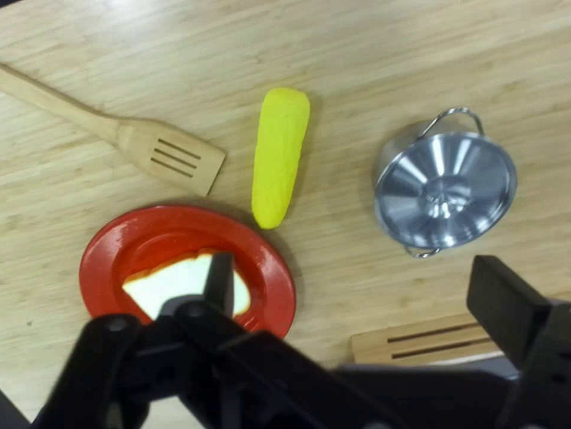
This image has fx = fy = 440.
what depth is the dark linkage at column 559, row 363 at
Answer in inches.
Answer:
About 3.6 in
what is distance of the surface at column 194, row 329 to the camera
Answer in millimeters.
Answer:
About 107 mm
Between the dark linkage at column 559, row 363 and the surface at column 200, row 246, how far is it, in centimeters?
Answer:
About 43.6 cm
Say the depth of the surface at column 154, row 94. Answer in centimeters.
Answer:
About 41.8 cm
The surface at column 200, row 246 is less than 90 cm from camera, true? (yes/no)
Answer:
Yes
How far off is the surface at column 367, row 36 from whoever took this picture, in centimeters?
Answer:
About 38.8 cm
